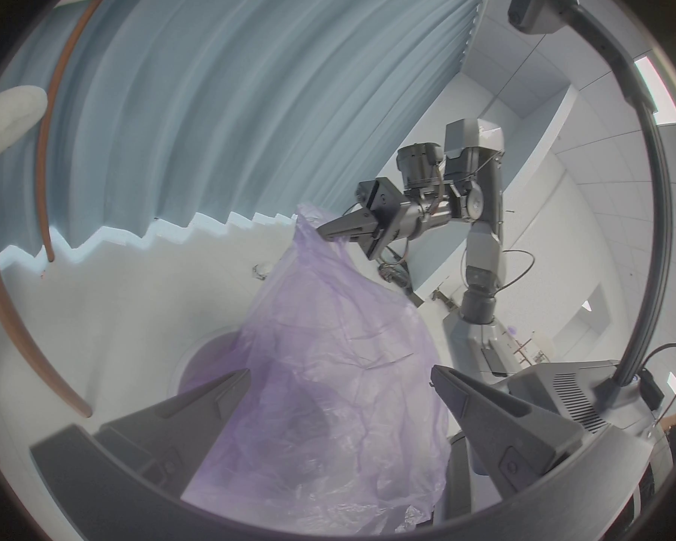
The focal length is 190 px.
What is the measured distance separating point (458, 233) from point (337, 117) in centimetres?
131.8

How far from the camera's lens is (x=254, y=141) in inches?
24.70

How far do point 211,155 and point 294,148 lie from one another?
18.87 inches

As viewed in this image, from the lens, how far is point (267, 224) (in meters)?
1.110

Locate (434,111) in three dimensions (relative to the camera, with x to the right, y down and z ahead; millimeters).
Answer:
(1246, -2058, 1924)

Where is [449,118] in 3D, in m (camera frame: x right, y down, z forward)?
(1.439, -1.961, 1.899)

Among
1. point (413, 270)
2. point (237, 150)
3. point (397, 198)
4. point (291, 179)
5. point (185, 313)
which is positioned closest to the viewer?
point (397, 198)

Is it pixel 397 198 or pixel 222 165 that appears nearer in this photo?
pixel 397 198

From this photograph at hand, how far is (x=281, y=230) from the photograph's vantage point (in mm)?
1163

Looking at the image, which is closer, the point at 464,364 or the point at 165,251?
the point at 464,364

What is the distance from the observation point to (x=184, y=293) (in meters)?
0.461

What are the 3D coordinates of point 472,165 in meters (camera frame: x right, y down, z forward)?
(0.219, -0.171, 0.255)

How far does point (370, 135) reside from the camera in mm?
1383

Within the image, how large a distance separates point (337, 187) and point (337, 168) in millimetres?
286

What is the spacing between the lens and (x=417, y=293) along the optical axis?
1.676 metres

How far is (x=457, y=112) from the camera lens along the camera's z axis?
6.060ft

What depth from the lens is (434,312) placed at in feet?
6.738

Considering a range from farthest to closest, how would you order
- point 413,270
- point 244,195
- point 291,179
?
point 413,270 → point 291,179 → point 244,195

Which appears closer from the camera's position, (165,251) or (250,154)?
(165,251)

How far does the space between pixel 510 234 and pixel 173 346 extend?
306.4 centimetres

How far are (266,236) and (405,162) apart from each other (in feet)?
2.931

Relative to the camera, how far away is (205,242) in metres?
0.669

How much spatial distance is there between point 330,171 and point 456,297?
242.7 centimetres
